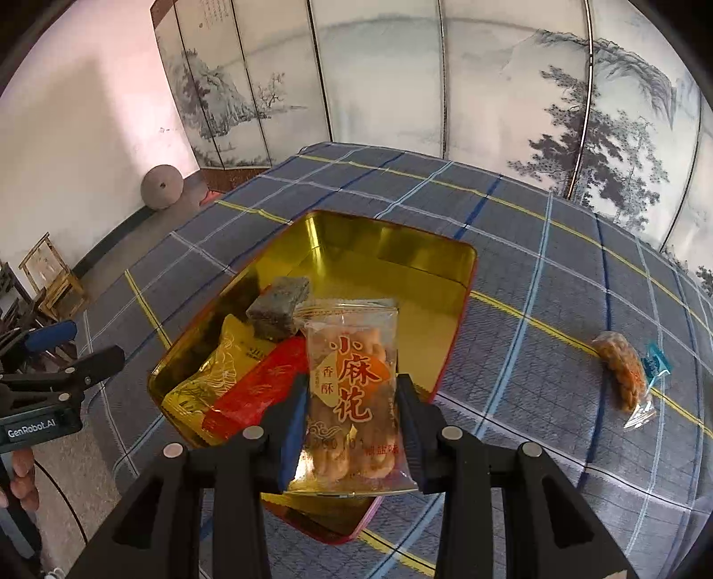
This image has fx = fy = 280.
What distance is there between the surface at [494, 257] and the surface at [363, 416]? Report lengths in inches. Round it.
Best guess: 10 inches.
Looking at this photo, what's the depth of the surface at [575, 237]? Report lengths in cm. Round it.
Depth: 29 centimeters.
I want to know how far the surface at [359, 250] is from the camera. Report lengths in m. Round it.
Close to 0.28 meters.
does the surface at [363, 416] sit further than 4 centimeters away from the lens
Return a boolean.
true
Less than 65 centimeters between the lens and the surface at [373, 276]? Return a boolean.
true
